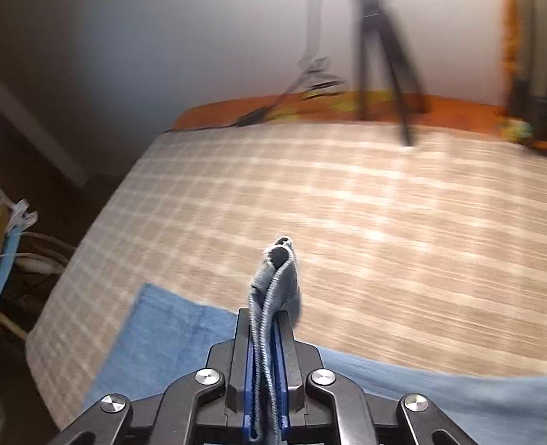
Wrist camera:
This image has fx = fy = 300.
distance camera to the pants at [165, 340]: 29.7 centimetres
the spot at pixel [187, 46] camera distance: 43.3 centimetres
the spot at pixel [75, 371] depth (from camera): 31.8 centimetres
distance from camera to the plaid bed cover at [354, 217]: 30.5 centimetres
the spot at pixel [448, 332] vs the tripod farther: The tripod
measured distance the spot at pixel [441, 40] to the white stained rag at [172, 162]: White stained rag not visible
